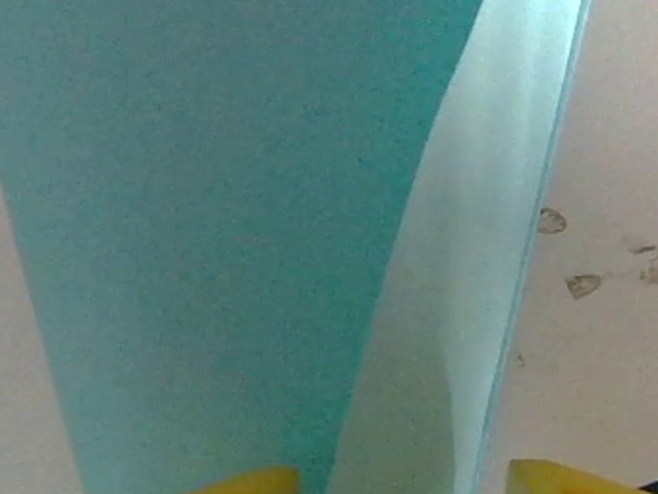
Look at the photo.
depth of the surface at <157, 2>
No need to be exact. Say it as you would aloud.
four inches
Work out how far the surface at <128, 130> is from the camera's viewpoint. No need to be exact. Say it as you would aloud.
four inches
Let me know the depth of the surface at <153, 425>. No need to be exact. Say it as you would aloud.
four inches
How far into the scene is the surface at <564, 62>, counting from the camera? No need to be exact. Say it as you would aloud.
four inches
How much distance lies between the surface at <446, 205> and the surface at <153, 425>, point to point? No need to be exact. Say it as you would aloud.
two inches
